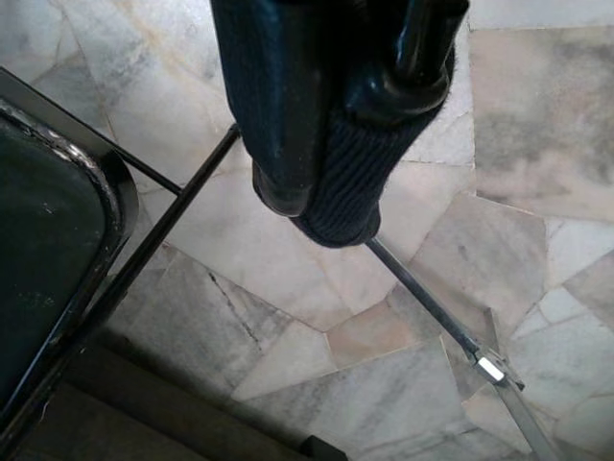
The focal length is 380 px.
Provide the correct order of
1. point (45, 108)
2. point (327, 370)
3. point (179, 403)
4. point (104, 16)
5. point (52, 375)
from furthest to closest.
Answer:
point (327, 370), point (179, 403), point (104, 16), point (52, 375), point (45, 108)

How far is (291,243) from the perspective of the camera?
2.491ft

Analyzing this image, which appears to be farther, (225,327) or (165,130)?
(225,327)

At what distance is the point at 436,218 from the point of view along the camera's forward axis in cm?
74.7

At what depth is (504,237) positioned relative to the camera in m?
0.769

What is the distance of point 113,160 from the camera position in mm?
319

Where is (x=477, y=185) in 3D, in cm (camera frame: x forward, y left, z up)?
(72.5, -31.8, 9.4)

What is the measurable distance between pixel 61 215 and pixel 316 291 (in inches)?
21.89

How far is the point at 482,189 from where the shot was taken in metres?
0.729

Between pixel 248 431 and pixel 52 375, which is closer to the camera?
pixel 52 375

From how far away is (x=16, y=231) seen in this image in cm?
30.6

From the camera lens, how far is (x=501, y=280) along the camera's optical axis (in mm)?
806

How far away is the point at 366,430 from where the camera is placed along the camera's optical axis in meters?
0.955

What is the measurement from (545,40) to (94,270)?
2.440 feet

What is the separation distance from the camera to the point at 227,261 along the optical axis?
30.29 inches

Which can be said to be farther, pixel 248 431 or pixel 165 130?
pixel 248 431

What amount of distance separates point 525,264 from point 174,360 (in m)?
0.784

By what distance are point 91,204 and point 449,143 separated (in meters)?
0.594

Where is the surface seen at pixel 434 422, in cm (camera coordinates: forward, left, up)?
(95.1, -31.1, -46.5)

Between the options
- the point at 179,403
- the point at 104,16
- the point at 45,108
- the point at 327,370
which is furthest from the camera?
the point at 327,370

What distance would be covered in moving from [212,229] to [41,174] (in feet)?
1.485

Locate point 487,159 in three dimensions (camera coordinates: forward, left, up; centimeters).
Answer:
(70.7, -33.0, 13.9)

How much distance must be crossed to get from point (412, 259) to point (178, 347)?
0.536 metres
